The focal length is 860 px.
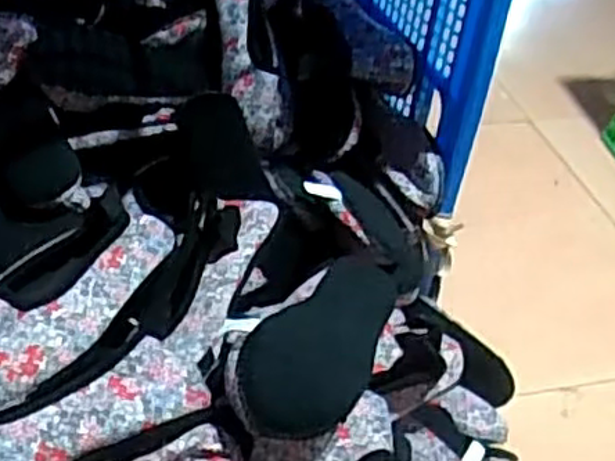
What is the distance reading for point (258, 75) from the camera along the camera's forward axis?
3.121ft

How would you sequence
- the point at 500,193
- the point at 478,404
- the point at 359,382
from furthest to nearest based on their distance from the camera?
the point at 500,193 → the point at 478,404 → the point at 359,382

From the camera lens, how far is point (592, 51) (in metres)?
2.101

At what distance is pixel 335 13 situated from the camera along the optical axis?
3.375ft

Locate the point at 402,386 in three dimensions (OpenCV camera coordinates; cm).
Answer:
(8.5, 14.1, 78.4)

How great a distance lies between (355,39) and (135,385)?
538 mm

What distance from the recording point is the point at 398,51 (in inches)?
37.70

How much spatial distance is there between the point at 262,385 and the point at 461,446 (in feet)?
1.241

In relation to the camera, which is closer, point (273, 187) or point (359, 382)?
point (359, 382)

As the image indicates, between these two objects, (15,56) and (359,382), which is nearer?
(359,382)

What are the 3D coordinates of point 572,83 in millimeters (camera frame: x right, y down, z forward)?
(581, -322, 1921)

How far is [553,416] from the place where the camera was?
1.159 m

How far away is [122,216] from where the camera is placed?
0.690 meters

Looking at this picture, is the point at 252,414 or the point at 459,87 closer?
the point at 252,414

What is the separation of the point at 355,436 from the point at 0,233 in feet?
1.285

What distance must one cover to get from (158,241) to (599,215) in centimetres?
105.4

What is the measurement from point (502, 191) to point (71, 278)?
110.5 cm

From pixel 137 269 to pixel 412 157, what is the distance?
1.265 feet

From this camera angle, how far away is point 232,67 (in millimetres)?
953

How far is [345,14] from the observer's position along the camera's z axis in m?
1.018

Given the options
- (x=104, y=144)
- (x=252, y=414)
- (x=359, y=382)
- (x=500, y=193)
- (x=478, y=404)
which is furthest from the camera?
(x=500, y=193)

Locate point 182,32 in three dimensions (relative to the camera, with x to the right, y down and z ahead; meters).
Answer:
(-0.144, -0.228, 0.985)

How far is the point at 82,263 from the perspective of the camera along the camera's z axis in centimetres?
64.3
